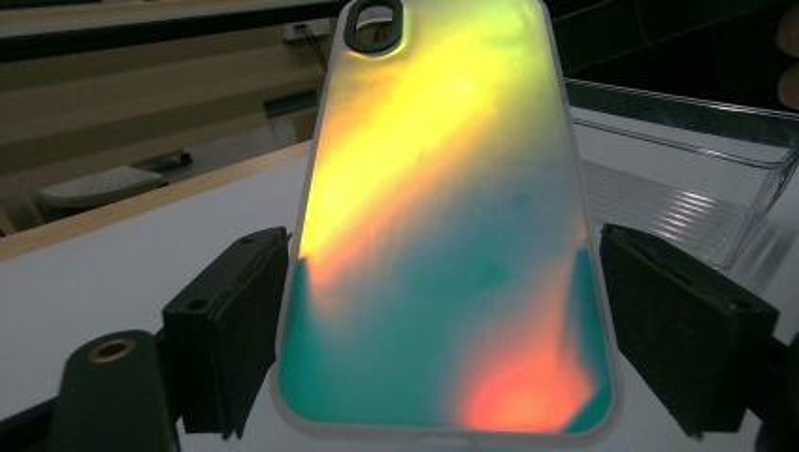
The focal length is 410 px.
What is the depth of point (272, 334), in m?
0.089
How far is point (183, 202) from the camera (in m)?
0.372
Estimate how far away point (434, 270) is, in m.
0.097
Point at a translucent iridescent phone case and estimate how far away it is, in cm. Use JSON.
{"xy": [447, 343], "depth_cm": 9.0}
